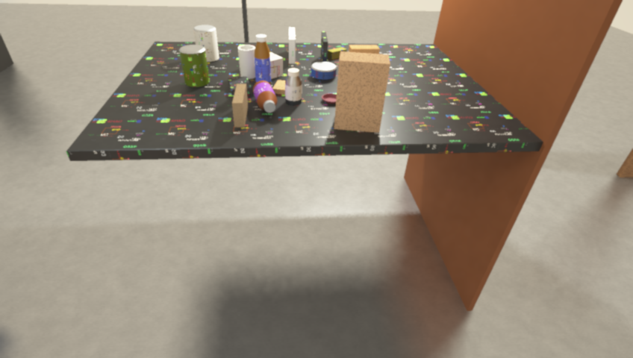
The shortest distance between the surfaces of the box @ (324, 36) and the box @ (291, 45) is 9.5 centimeters.
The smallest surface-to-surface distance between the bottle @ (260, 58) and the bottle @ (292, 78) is 10.7 centimeters.
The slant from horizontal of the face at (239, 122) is 90 degrees.
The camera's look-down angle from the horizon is 37 degrees.
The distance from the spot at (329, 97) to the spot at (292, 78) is 14.1 centimeters.
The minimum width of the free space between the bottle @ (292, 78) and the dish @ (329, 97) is 5.9 centimeters.
